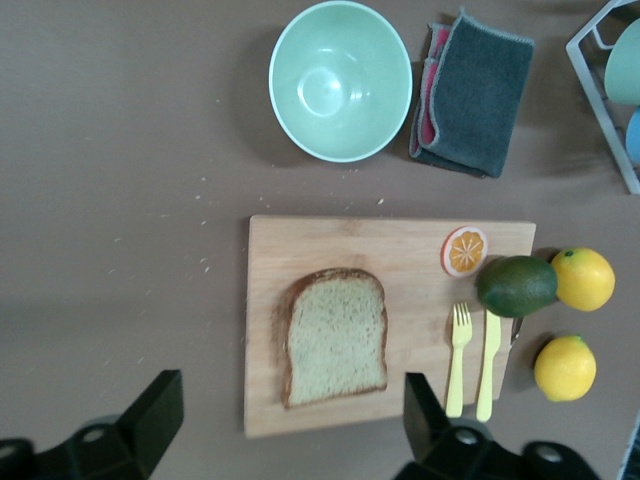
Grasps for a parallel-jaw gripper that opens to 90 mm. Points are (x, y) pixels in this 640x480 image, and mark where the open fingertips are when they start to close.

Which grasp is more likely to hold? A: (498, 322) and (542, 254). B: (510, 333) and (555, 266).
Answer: A

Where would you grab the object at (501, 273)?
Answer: [[488, 318], [539, 252]]

